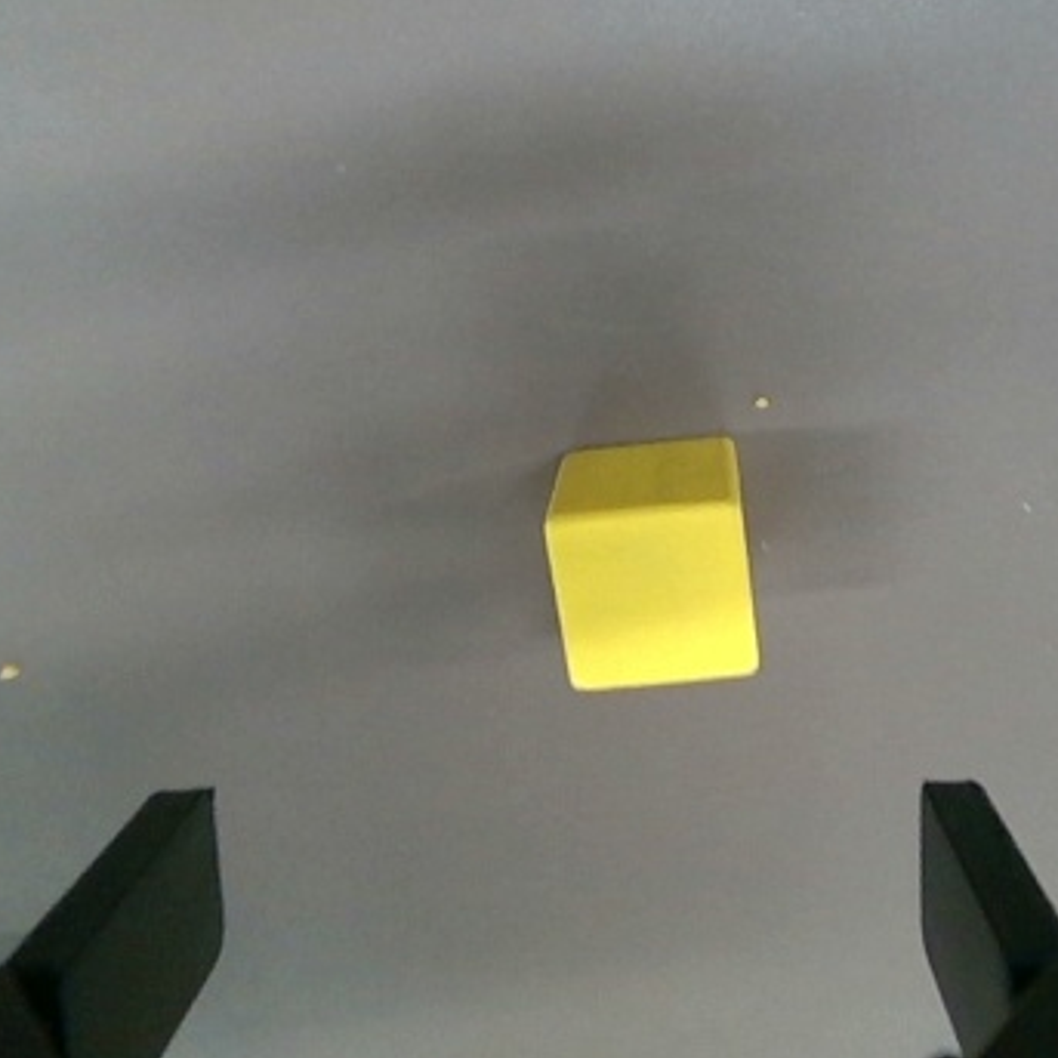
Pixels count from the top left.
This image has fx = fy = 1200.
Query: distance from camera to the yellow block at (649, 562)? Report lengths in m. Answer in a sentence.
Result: The distance from the camera to the yellow block at (649, 562) is 0.305 meters.
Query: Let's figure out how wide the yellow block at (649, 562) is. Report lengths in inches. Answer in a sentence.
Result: The yellow block at (649, 562) is roughly 2.0 inches across.
